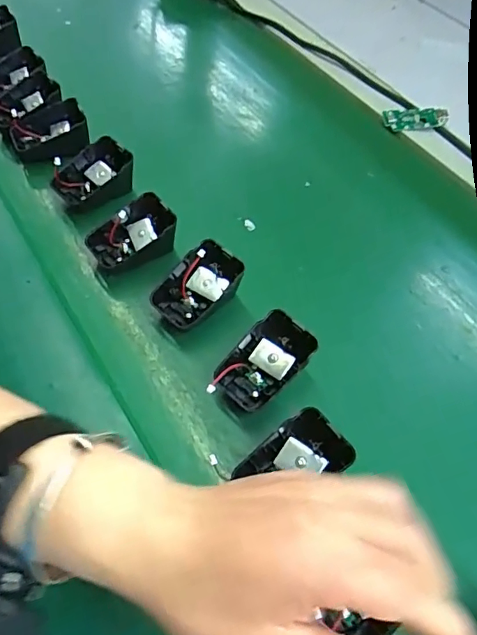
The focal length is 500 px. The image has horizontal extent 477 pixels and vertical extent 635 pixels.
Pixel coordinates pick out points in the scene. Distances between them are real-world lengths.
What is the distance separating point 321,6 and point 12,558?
2.662 ft

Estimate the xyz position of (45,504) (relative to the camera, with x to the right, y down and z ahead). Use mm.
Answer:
(-76, 73, 198)

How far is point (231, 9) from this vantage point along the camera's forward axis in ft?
2.372

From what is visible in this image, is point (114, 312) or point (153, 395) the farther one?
point (114, 312)

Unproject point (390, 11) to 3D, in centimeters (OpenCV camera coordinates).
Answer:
(22.7, -45.6, 75.0)

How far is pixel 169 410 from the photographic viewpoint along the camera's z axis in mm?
347

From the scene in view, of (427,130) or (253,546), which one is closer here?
(253,546)

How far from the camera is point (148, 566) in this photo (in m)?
0.180

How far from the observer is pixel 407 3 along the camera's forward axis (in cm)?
75.9

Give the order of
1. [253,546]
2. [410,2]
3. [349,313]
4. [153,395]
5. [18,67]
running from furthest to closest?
1. [349,313]
2. [410,2]
3. [18,67]
4. [153,395]
5. [253,546]

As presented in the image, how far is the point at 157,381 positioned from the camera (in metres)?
0.357

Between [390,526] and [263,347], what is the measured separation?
0.184 metres

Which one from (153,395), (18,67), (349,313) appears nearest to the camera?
(153,395)

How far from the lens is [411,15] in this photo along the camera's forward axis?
2.437ft

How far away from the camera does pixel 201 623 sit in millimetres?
173

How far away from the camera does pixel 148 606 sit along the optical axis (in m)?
0.181

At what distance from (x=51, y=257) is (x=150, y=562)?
29.7 cm

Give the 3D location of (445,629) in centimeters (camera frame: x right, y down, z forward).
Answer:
(7.0, 10.6, 17.2)

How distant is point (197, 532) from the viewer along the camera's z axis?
0.596ft

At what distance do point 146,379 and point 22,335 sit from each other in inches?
3.65

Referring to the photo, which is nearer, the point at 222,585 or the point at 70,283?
the point at 222,585

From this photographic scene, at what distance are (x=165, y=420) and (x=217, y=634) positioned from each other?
18.2 centimetres
